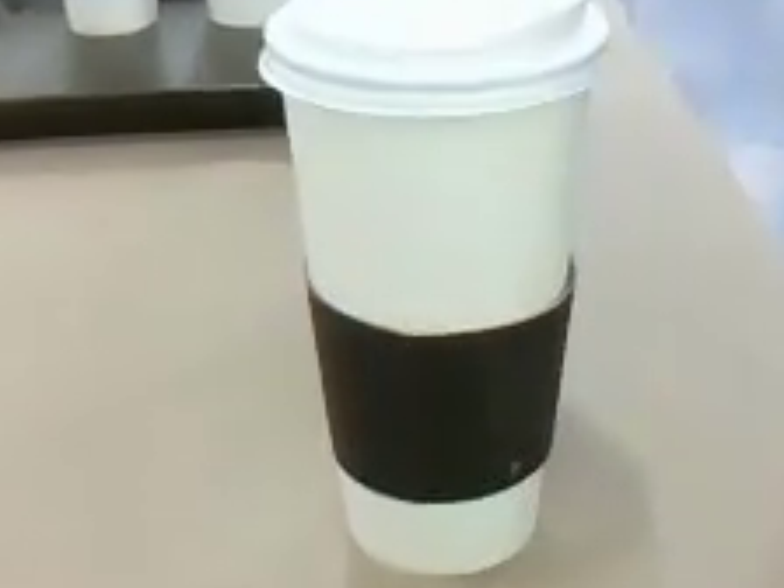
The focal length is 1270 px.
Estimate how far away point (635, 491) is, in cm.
41.1
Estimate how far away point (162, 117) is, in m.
0.668
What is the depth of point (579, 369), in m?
0.475
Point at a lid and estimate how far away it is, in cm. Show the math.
Pixel: (463, 33)
Endpoints: (267, 35), (607, 35)
Span in pixels = 607 - 267 = 340 px
Physical span ≈ 8.5 cm
Distance from the camera = focal length * physical span / span in pixels = 1270 * 8.5 / 340 = 31.8 cm
